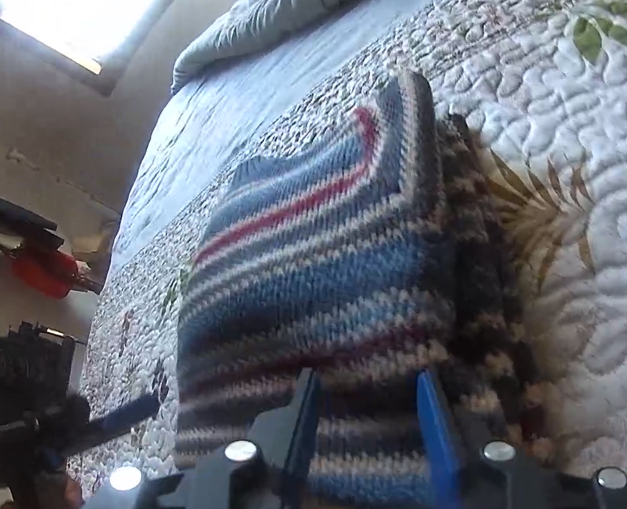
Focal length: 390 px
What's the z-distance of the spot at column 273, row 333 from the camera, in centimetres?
About 18.5 cm.
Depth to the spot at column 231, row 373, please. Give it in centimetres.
About 19.9 cm.
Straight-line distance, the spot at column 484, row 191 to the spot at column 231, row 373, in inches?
About 6.6 in.
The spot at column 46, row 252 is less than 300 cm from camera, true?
Yes.
